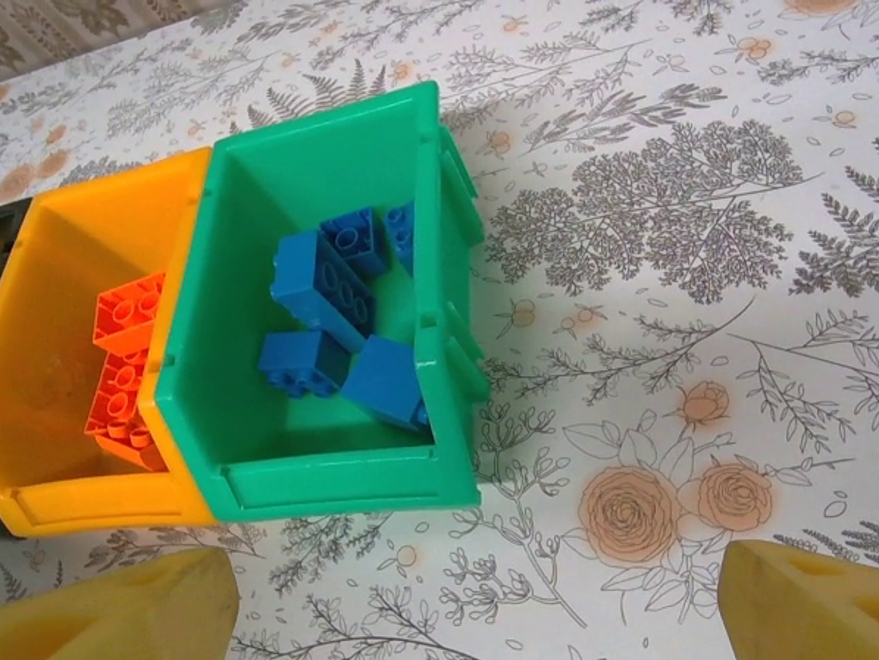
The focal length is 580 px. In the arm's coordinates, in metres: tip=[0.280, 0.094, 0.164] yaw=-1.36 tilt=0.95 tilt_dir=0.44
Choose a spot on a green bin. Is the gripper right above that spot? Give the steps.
Green bin: pixel (437, 221)
Going straight down, the gripper lands at: (596, 613)
Gap right in the picture ≈ -0.036 m
Gap up in the picture ≈ 0.139 m
Picture right, in the arm's axes = (cos(yaw), sin(yaw)) = (cos(-1.36), sin(-1.36)) = (0.209, -0.978)
Picture up, in the arm's axes = (-sin(yaw), cos(yaw)) = (0.978, 0.209)
Move = gap right * picture right + gap up * picture up = -0.036 * (0.209, -0.978) + 0.139 * (0.978, 0.209) = (0.128, 0.064) m
Target = tip + move = (0.280, 0.094) + (0.128, 0.064) = (0.408, 0.158) m
Distance to move = sqrt(0.128^2 + 0.064^2) = 0.143 m
Lined up (within 0.02 m)? 0.143 >= 0.02, so no
